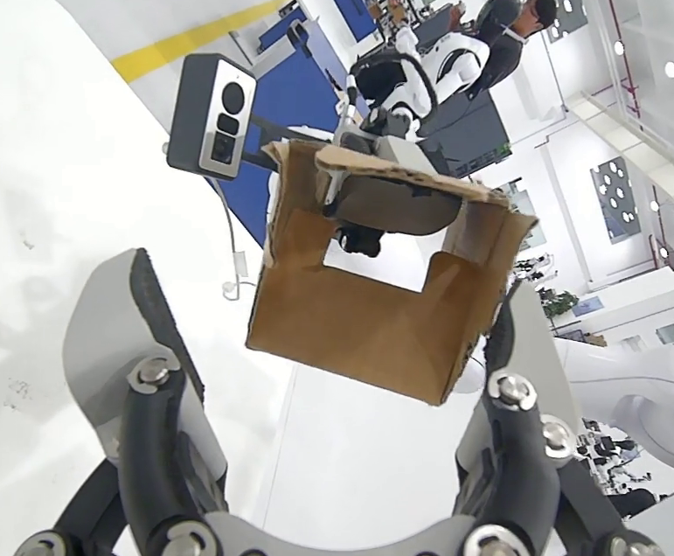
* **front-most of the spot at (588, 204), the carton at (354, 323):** the carton at (354, 323)
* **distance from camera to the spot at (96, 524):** 7.7 centimetres
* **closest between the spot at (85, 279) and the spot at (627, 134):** the spot at (85, 279)
